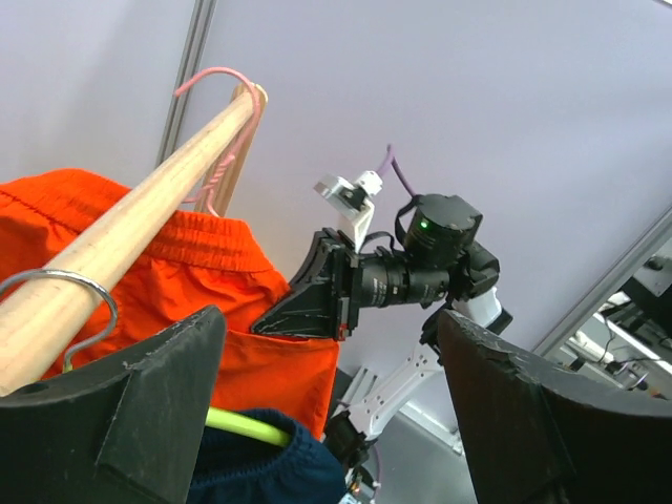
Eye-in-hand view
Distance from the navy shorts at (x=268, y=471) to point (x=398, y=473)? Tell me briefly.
It's about 68.3 centimetres.

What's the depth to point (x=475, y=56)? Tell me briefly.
Its depth is about 75.5 centimetres.

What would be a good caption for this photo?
A robot arm works with clothing beside a wooden rail in front of a pale wall.

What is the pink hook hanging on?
The pink hook is hanging on the wooden rod.

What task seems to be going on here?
Handling clothes on a hanging rail

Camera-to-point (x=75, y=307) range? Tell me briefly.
It's about 17.6 centimetres away.

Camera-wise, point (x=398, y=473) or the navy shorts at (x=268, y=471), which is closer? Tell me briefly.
The navy shorts at (x=268, y=471) sits closer.

